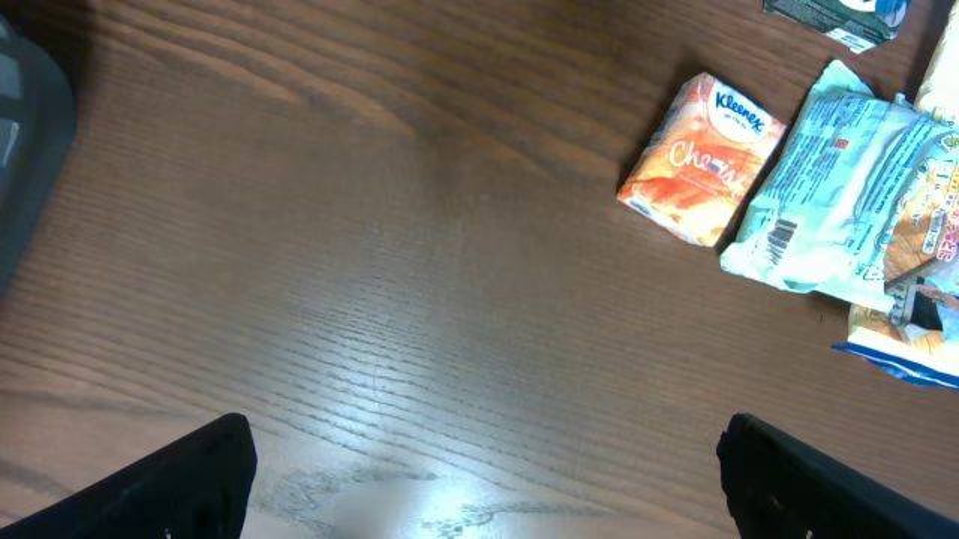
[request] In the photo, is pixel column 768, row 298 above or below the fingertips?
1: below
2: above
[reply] 2
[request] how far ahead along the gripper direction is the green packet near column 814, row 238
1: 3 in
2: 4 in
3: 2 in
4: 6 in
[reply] 4
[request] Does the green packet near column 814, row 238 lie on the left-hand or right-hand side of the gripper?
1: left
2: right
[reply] 2
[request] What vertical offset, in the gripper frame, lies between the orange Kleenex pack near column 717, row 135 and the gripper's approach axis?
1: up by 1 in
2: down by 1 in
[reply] 1
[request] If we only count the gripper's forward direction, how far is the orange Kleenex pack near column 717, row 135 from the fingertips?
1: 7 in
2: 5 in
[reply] 1
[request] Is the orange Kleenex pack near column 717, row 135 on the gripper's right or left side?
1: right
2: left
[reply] 1
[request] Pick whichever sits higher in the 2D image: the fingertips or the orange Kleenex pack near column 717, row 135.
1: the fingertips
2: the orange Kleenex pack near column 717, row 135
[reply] 2
